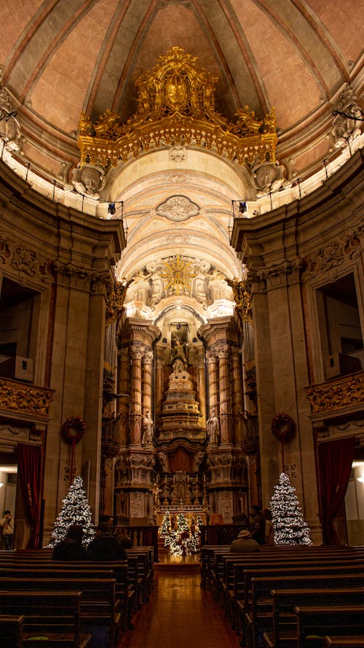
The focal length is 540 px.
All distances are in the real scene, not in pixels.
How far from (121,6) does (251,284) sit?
8771mm

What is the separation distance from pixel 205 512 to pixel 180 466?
2.80 meters

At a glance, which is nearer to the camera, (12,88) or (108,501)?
(12,88)

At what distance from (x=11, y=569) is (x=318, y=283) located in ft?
35.5

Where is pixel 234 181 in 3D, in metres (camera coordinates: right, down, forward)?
(1.71, -4.59, 17.62)

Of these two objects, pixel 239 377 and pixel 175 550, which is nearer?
pixel 175 550

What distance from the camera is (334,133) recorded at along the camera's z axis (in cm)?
1426

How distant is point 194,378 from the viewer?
26.6m

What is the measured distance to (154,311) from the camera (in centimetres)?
2638

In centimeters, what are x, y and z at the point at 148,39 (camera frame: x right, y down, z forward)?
(-102, -856, 1644)

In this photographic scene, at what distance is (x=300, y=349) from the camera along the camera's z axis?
44.7ft

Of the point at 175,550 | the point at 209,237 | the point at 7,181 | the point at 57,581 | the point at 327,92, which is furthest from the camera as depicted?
the point at 209,237

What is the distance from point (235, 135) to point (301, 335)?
246 inches

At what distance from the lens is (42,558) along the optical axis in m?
6.98

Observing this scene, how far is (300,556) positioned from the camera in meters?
6.23

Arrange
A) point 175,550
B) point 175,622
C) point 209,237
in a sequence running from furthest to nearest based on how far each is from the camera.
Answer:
1. point 209,237
2. point 175,550
3. point 175,622

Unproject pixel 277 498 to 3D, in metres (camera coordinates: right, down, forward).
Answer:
(2.12, 3.86, 12.08)

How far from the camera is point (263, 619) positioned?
4.28 metres

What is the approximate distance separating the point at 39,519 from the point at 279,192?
10.7 m

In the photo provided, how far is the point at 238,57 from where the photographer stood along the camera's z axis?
53.4 feet

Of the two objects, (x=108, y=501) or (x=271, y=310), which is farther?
(x=108, y=501)

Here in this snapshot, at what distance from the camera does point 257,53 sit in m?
16.0

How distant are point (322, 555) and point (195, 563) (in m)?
8.43
